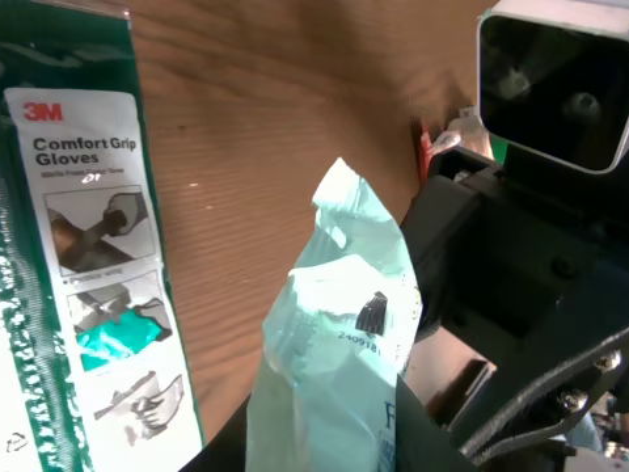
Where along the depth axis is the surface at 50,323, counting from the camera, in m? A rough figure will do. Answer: 0.20 metres or so.
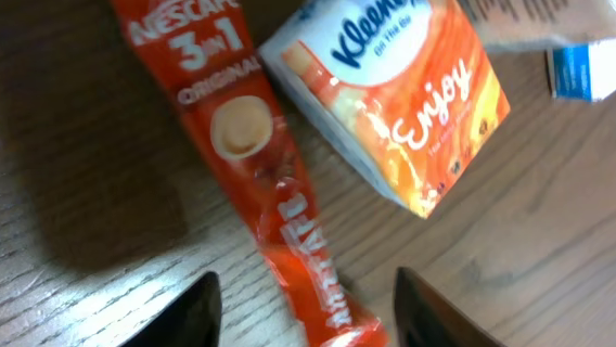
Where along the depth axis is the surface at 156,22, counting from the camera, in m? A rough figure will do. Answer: 0.08 metres or so.
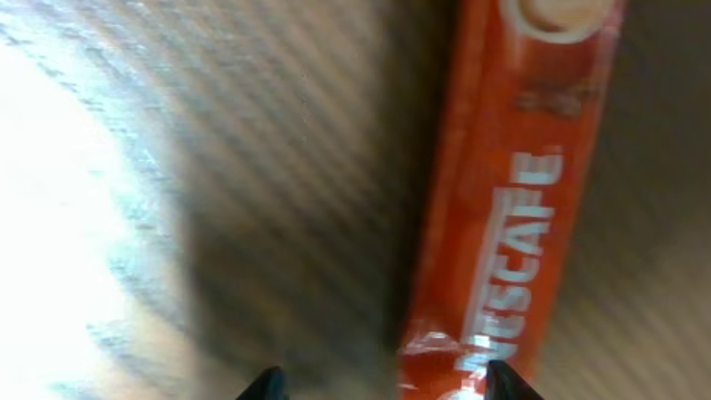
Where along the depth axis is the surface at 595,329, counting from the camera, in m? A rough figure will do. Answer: 0.12 metres or so.
